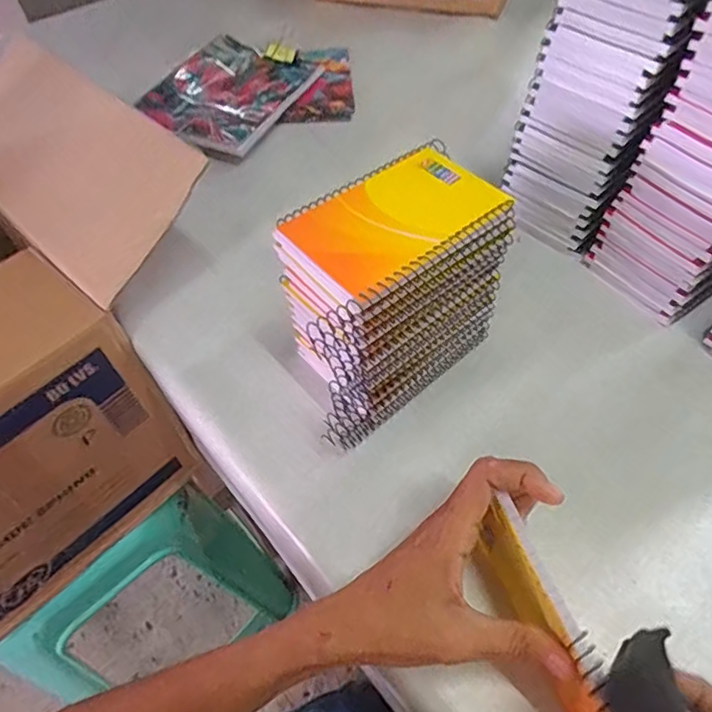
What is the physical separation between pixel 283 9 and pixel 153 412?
53.3 cm

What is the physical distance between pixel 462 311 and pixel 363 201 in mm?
103

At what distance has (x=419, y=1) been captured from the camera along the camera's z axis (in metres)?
0.731

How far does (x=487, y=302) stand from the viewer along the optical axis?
41.2 centimetres

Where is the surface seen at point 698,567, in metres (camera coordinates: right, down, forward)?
(0.217, 0.134, 0.356)

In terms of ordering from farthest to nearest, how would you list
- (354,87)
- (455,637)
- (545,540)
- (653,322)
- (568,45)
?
(354,87) → (653,322) → (568,45) → (545,540) → (455,637)

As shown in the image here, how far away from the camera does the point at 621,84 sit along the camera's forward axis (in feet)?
1.295

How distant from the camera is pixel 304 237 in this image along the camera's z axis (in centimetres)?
35.1

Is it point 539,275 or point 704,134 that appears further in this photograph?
point 539,275

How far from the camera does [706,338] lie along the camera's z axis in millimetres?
445

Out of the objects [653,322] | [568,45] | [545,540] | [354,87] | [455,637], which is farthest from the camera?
[354,87]

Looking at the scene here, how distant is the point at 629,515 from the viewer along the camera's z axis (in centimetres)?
37.9

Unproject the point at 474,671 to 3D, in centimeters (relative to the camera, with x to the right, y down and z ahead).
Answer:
(6.7, 17.9, 31.7)

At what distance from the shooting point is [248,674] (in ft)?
0.986

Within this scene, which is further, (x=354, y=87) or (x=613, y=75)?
(x=354, y=87)

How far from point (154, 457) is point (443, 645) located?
1.261 feet

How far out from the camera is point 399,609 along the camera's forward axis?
295 mm

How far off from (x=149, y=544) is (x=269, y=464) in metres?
0.320

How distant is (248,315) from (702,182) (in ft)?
1.163

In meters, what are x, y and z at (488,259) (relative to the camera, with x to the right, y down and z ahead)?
(0.088, -0.064, 0.372)

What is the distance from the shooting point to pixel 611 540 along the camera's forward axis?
0.367 m

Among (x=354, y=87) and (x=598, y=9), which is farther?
(x=354, y=87)

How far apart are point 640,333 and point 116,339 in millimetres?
422
